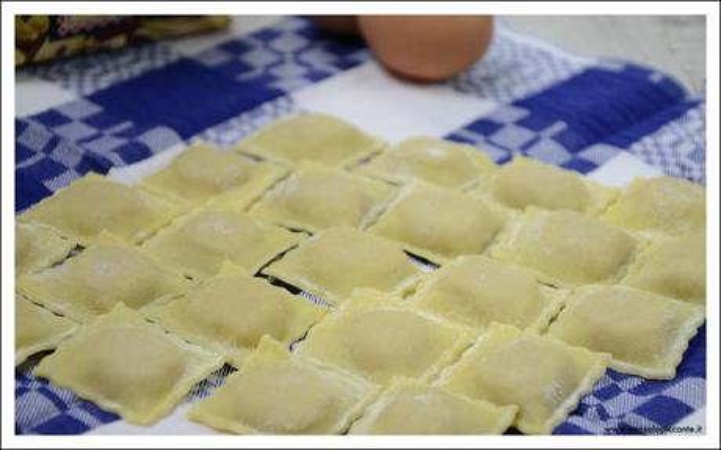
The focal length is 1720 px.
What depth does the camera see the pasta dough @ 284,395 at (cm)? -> Close to 53.2 cm.
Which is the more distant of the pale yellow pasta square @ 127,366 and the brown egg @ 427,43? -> My answer is the brown egg.
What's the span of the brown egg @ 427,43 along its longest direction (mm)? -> I'd put the brown egg @ 427,43 at 53 mm.
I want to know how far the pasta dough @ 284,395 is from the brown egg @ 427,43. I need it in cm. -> It's about 24.5 cm.
